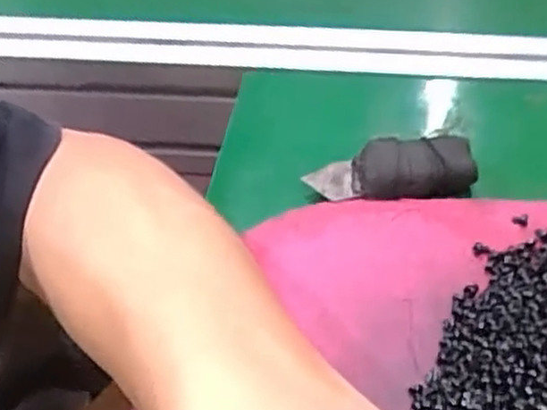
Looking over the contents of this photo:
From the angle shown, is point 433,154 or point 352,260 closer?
point 352,260

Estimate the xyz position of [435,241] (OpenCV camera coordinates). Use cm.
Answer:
(6.4, 1.4, 27.6)

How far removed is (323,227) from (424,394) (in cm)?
8.6

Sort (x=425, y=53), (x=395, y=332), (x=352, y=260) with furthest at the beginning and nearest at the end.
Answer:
(x=425, y=53) → (x=352, y=260) → (x=395, y=332)

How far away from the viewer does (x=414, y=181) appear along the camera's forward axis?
0.976ft

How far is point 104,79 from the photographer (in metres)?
0.41

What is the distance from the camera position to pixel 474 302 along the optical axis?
24.8cm

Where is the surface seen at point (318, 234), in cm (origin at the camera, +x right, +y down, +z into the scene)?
(1.8, 1.2, 28.5)

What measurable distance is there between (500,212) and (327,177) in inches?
2.90

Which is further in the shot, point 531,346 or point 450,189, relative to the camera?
point 450,189

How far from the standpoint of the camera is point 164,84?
40.8 centimetres

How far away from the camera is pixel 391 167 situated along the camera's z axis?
30.0 centimetres

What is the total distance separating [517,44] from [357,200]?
157 millimetres

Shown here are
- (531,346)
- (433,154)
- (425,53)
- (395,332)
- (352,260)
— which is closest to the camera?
(531,346)

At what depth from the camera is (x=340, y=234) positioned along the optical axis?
0.929ft

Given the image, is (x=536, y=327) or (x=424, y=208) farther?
(x=424, y=208)

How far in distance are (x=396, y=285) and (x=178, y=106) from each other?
8.01 inches

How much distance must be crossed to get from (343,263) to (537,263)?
0.07m

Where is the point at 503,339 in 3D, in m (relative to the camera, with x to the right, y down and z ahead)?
(0.076, 0.044, 0.227)

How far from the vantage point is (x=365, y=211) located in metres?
0.29

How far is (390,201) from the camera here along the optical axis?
0.961ft

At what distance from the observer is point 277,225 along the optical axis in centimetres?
29.1
